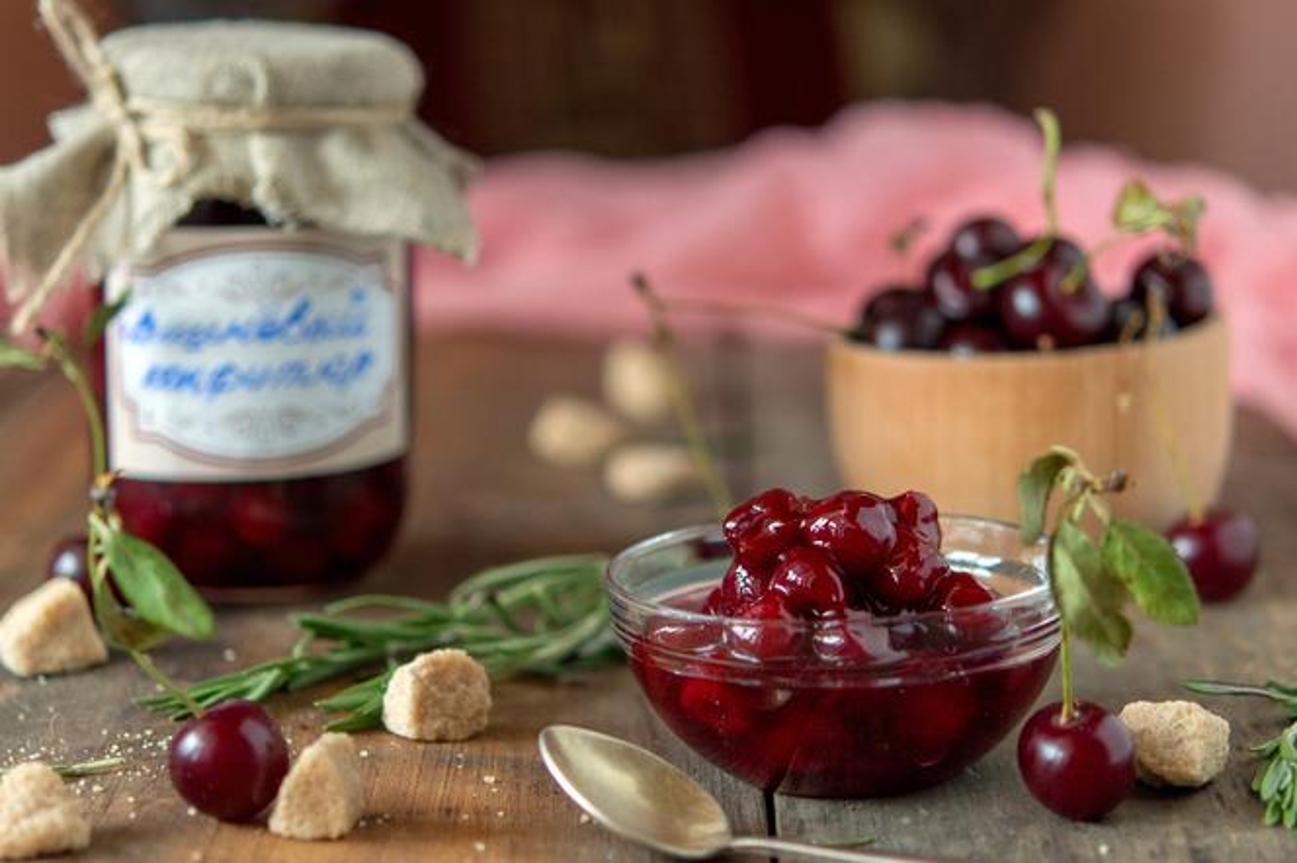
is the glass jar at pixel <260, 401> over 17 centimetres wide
No
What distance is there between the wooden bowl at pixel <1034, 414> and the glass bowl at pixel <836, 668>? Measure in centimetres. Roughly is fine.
About 19 centimetres
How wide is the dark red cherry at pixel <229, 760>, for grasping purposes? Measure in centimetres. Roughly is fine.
About 2 centimetres
